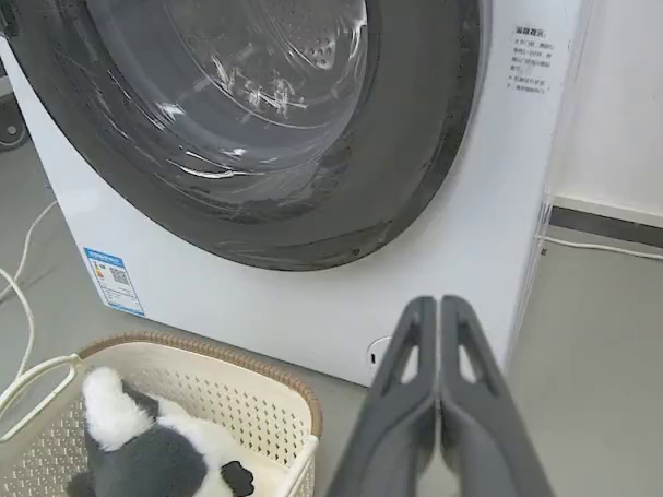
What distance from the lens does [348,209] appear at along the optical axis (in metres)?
0.51

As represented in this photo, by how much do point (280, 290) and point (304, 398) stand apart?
15.7 centimetres

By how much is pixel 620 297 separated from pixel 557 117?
56.5 cm

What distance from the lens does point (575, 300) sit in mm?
862

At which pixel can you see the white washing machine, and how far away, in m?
(472, 221), 0.505 m

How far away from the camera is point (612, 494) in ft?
1.90

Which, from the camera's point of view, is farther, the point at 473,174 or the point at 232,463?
the point at 232,463

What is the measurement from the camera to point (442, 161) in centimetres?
43.7

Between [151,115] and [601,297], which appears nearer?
[151,115]

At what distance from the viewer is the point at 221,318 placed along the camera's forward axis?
76.5 cm

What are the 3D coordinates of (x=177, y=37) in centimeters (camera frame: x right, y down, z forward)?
(-15.7, -22.1, 64.2)

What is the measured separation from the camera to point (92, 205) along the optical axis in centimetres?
75.9

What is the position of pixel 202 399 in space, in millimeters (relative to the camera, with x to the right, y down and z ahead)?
(-151, 178, 659)

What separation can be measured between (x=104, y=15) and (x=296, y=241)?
29.5 cm

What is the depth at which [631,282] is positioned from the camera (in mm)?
887

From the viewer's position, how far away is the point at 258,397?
0.61 m

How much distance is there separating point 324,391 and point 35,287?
55.1 centimetres

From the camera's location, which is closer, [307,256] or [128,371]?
[307,256]
